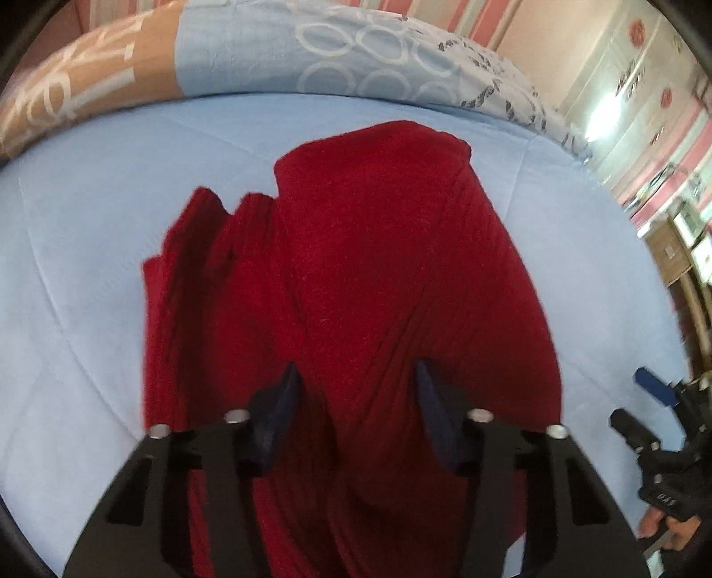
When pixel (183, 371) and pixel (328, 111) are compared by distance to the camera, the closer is pixel (183, 371).
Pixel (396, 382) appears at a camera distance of 3.9 inches.
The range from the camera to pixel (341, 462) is 3.7 inches.
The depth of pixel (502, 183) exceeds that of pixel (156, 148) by 4.4 inches.
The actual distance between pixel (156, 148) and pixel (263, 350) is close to 11.4 inches.
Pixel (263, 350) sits 5.0 inches from the camera.
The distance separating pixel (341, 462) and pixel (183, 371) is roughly 3.2 inches.
